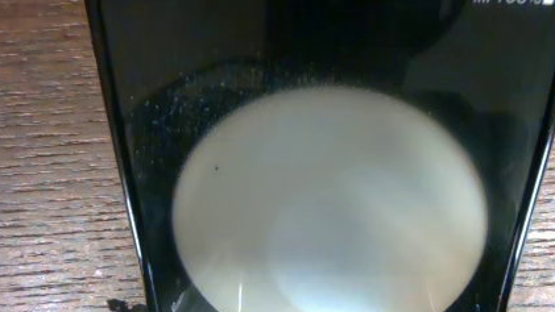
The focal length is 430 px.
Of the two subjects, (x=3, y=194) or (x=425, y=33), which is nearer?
(x=425, y=33)

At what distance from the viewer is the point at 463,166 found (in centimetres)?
6.6

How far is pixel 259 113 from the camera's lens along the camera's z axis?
6.6 centimetres

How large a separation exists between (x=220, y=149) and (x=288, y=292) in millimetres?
29

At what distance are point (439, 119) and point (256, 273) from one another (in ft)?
0.135

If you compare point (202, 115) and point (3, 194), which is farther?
point (3, 194)

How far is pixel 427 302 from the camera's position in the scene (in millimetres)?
76

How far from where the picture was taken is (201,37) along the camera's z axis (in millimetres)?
65

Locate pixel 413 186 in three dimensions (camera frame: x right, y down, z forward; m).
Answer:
(0.022, 0.005, 0.067)

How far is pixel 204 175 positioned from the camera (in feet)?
0.233

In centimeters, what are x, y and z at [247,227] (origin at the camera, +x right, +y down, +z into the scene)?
(-0.5, 1.2, 7.3)

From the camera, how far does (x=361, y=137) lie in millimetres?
65

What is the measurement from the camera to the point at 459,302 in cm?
7.6

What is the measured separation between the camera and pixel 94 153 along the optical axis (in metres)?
0.086

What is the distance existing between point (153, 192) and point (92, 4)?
3.0 centimetres

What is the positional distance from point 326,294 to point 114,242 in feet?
0.152

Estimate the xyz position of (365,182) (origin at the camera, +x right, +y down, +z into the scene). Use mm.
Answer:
(14, 4, 67)

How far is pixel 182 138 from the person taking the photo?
7.0 cm

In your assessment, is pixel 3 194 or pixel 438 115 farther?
pixel 3 194
